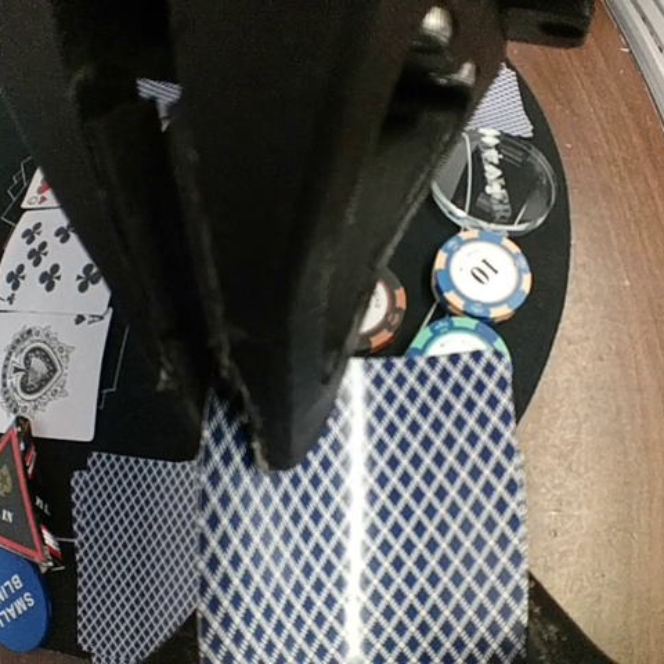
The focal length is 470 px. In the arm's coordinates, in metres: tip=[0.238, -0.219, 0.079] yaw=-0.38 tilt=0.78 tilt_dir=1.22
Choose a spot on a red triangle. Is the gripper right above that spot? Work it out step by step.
Red triangle: pixel (10, 443)
Spot straight below the gripper: (379, 587)
Error right in the picture: about -0.162 m
Error up in the picture: about 0.031 m
Picture right, in the arm's axes = (cos(yaw), sin(yaw)) = (cos(-0.38), sin(-0.38)) = (0.929, -0.371)
Picture up, in the arm's axes = (-sin(yaw), cos(yaw)) = (0.371, 0.929)
Move = error right * picture right + error up * picture up = -0.162 * (0.929, -0.371) + 0.031 * (0.371, 0.929) = (-0.139, 0.089) m
Goal = tip + move = (0.238, -0.219) + (-0.139, 0.089) = (0.099, -0.130) m
Length of the move = sqrt((-0.139)^2 + 0.089^2) = 0.165 m
Lined up (within 0.02 m)? 0.165 >= 0.02, so no
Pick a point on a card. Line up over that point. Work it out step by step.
Card: pixel (38, 363)
Spot straight below the gripper: (379, 587)
Error right in the picture: about -0.162 m
Error up in the picture: about 0.071 m
Picture right, in the arm's axes = (cos(yaw), sin(yaw)) = (cos(-0.38), sin(-0.38)) = (0.929, -0.371)
Picture up, in the arm's axes = (-sin(yaw), cos(yaw)) = (0.371, 0.929)
Move = error right * picture right + error up * picture up = -0.162 * (0.929, -0.371) + 0.071 * (0.371, 0.929) = (-0.124, 0.126) m
Goal = tip + move = (0.238, -0.219) + (-0.124, 0.126) = (0.114, -0.093) m
Length of the move = sqrt((-0.124)^2 + 0.126^2) = 0.177 m
Already lined up (within 0.02 m)? 0.177 >= 0.02, so no
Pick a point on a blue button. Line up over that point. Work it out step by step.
Blue button: pixel (13, 605)
Spot straight below the gripper: (379, 587)
Error right in the picture: about -0.163 m
Error up in the picture: about -0.042 m
Picture right, in the arm's axes = (cos(yaw), sin(yaw)) = (cos(-0.38), sin(-0.38)) = (0.929, -0.371)
Picture up, in the arm's axes = (-sin(yaw), cos(yaw)) = (0.371, 0.929)
Move = error right * picture right + error up * picture up = -0.163 * (0.929, -0.371) + (-0.042) * (0.371, 0.929) = (-0.167, 0.021) m
Goal = tip + move = (0.238, -0.219) + (-0.167, 0.021) = (0.071, -0.198) m
Length of the move = sqrt((-0.167)^2 + 0.021^2) = 0.168 m
Already lined up (within 0.02 m)? 0.168 >= 0.02, so no
